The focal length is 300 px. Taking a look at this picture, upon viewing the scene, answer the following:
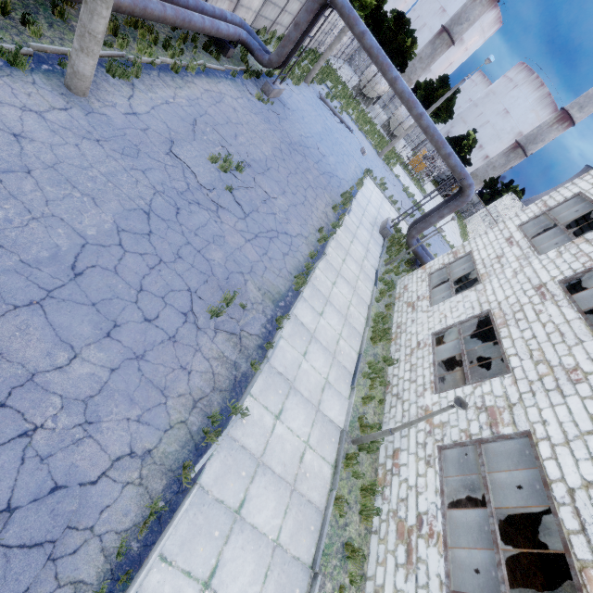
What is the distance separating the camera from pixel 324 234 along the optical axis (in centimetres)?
1258

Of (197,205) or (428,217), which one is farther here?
(428,217)

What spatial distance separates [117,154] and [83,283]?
3.84m

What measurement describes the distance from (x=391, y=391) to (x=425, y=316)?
3.65 m

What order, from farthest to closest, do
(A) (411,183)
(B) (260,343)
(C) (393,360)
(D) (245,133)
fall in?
(A) (411,183) > (D) (245,133) > (C) (393,360) > (B) (260,343)

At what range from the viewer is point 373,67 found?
35.2m

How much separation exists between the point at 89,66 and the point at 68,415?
7714mm

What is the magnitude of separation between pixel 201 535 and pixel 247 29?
20953 millimetres

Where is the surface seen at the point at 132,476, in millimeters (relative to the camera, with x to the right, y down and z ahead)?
(-2546, 2790, 4590)

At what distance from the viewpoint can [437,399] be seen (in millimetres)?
8648

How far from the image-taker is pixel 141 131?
327 inches

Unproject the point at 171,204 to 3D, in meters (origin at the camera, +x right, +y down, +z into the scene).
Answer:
(-3.28, -2.43, 7.80)

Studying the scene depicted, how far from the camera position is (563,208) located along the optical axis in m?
12.1

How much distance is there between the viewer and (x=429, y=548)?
19.9 ft

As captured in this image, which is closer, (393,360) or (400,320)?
(393,360)

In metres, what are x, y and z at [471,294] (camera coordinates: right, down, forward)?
(6.53, -0.09, 11.08)

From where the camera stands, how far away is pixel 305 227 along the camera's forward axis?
12.2 m

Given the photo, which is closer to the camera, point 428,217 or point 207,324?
point 207,324

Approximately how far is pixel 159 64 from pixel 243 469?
42.9 ft

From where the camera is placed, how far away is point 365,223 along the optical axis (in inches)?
684

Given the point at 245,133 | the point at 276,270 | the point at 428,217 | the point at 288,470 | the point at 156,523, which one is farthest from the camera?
the point at 428,217

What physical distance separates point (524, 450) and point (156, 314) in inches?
707

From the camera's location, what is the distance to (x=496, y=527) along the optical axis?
18.5 ft
